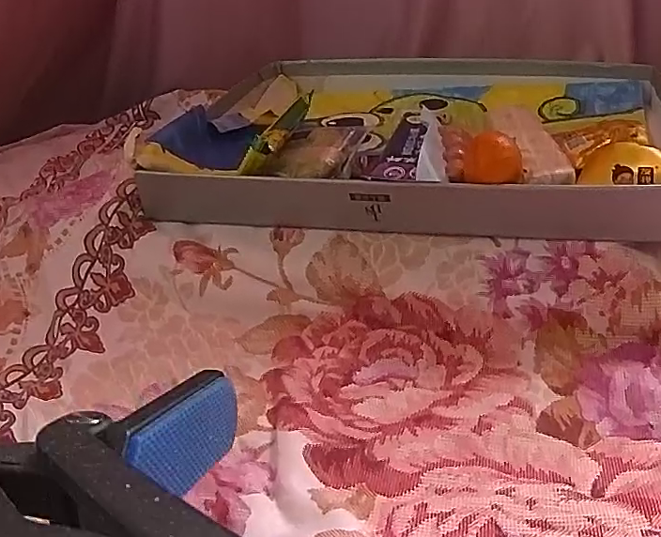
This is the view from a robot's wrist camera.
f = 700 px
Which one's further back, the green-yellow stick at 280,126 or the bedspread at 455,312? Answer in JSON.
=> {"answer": "green-yellow stick"}
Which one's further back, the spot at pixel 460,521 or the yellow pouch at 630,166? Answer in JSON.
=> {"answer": "yellow pouch at 630,166"}
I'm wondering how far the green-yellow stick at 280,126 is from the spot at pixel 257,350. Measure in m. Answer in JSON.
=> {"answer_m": 0.154}
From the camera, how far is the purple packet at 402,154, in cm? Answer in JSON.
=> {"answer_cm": 41.8}
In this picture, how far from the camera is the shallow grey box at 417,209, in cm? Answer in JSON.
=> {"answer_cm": 39.1}
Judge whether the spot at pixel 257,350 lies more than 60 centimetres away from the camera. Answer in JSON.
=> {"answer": false}
